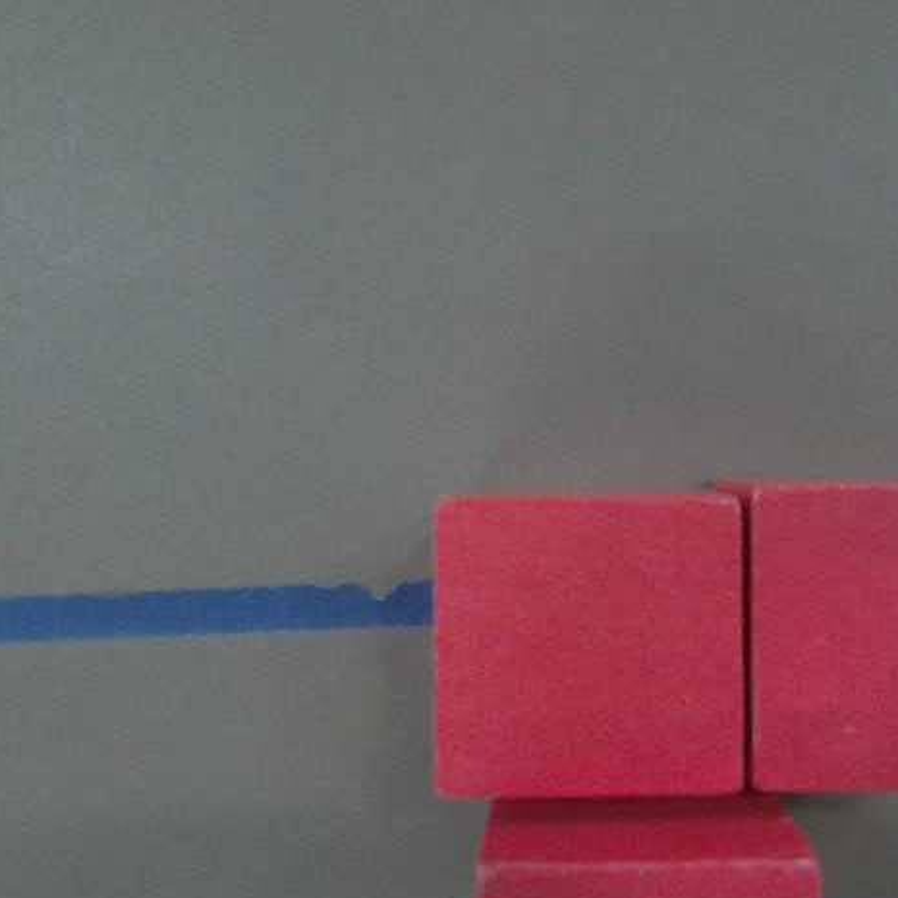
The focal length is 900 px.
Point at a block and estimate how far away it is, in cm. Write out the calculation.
Location: (591, 628)
Edges: (435, 645), (742, 645)
Span in pixels = 742 - 435 = 307 px
True span ≈ 5.0 cm
Distance from the camera = focal length × true span / span in pixels = 900 × 5.0 / 307 = 14.7 cm
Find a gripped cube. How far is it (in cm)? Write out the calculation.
Location: (729, 860)
Edges: (479, 860), (815, 860)
Span in pixels = 815 - 479 = 336 px
True span ≈ 5.0 cm
Distance from the camera = focal length × true span / span in pixels = 900 × 5.0 / 336 = 13.4 cm
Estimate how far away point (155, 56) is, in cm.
19.6
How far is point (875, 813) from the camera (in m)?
0.198
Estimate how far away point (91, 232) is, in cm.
19.6
